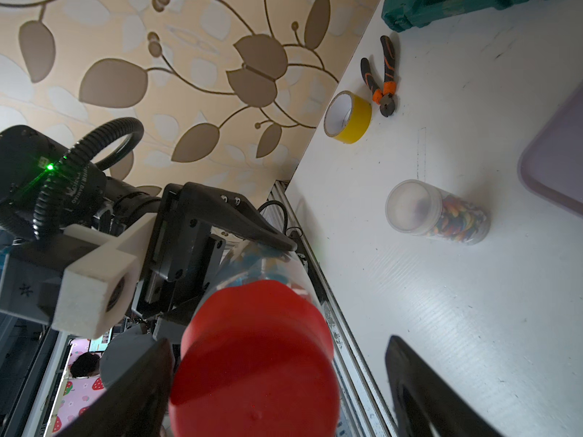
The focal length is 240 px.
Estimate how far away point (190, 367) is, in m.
0.08
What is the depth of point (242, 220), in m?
0.17
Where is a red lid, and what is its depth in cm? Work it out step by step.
Pixel: (255, 380)
Edge pixels: (182, 358), (332, 358)
Span in pixels = 332 − 182 = 150 px
Physical span ≈ 5.4 cm
Depth = focal length × physical span ÷ span in pixels = 240 × 5.4 ÷ 150 = 8.6 cm
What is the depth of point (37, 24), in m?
0.47
